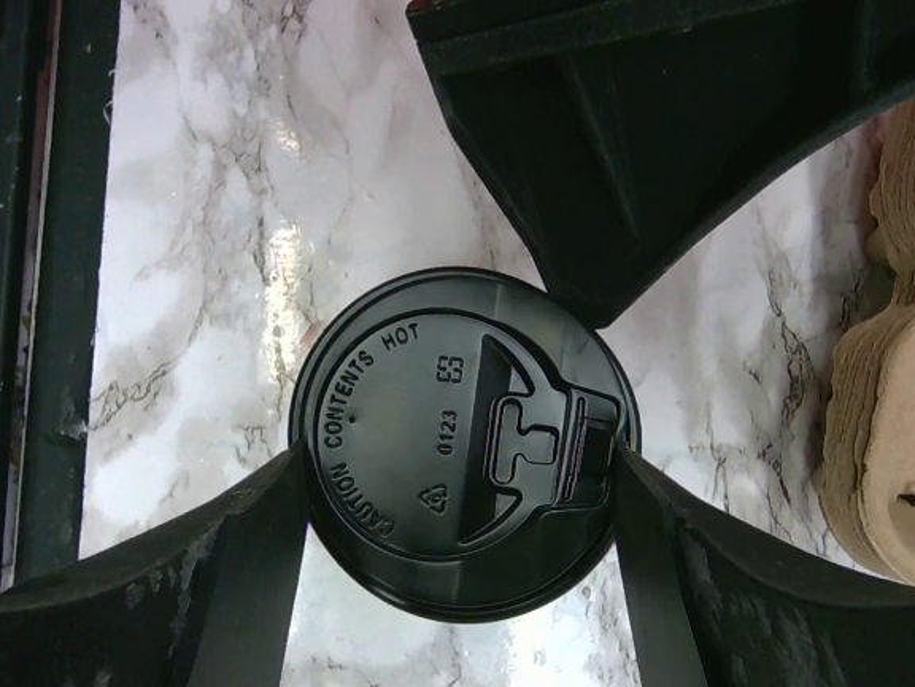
the lid at (x=453, y=438) lateral offset (cm) = 0.2 to the left
